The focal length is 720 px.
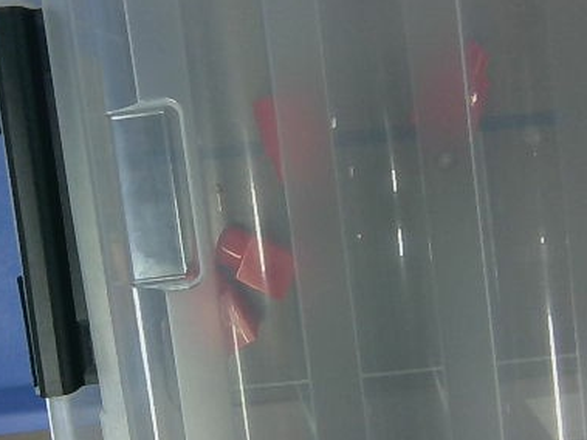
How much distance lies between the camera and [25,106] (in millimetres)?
313

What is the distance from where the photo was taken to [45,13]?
32.0cm

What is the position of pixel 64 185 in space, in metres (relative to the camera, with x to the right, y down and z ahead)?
(-0.105, -0.016, 0.324)

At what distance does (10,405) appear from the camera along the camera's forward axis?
0.497 meters

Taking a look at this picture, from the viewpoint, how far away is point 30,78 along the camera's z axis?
1.028ft

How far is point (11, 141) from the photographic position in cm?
31.4

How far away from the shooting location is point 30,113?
31.4 centimetres

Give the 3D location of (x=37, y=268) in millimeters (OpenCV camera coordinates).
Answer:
(-116, 22, 321)

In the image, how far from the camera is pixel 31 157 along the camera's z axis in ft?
1.033

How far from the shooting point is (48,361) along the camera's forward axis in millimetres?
326

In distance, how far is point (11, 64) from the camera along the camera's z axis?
0.311 metres
